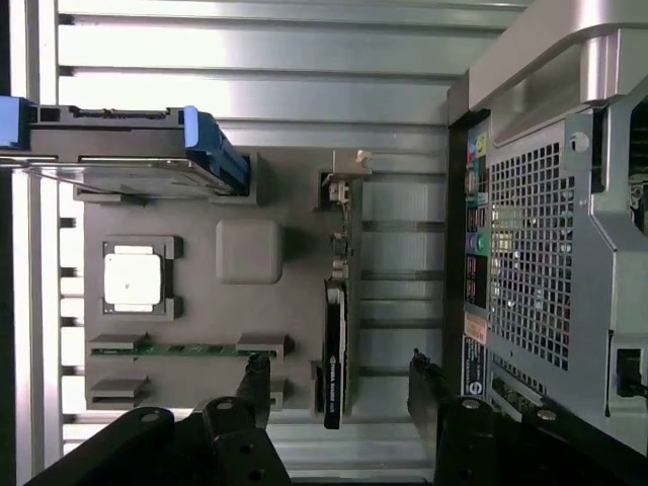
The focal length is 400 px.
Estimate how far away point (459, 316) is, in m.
0.311
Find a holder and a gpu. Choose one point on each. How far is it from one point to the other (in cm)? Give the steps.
Holder: at (248, 253), depth: about 17.6 cm
Gpu: at (334, 333), depth: about 24.4 cm
Offset in the image plane: about 6.4 cm
Depth offset = 24.4 - 17.6 = 6.8 cm
Total distance = sqrt(offset in the image plane^2 + depth offset^2) = sqrt(6.4^2 + 6.8^2) = 9.3 cm
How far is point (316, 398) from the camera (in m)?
0.282
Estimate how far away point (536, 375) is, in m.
0.211
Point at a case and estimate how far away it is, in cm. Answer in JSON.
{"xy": [546, 234], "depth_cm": 20.4}
